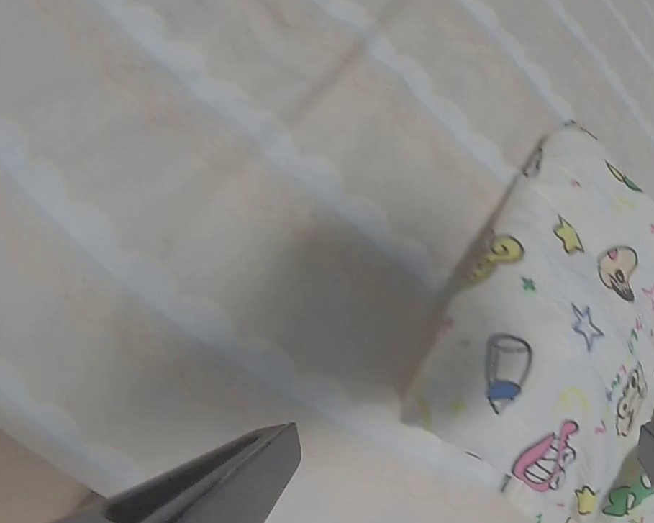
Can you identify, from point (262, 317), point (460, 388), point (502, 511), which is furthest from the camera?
point (502, 511)

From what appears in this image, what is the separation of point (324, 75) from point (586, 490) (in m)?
0.268

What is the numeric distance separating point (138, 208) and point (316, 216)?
2.94 inches

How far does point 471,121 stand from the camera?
0.625 ft

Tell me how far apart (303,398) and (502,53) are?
0.745 feet

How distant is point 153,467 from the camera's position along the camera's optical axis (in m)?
0.153

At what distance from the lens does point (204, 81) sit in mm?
162

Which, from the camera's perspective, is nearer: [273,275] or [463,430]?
[463,430]

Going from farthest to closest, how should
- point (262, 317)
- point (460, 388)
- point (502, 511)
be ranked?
point (502, 511), point (262, 317), point (460, 388)

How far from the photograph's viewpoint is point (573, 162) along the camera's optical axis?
17.1 centimetres

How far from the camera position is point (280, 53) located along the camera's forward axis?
0.170m

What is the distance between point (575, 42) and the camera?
0.212m

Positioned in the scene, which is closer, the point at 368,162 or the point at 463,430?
the point at 463,430

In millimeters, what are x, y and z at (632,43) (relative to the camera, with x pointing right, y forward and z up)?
(263, 231, 209)

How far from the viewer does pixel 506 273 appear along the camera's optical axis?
0.497 feet

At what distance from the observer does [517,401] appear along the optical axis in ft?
0.481

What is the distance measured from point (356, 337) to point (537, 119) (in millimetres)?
175

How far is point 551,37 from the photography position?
0.680ft

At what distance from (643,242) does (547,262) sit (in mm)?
99

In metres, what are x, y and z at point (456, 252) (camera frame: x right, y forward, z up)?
(0.066, 0.185, 0.005)

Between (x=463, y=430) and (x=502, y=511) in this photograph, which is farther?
(x=502, y=511)

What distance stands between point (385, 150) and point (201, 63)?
95mm

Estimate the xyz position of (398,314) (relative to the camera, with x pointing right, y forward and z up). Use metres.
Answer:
(0.033, 0.176, -0.025)
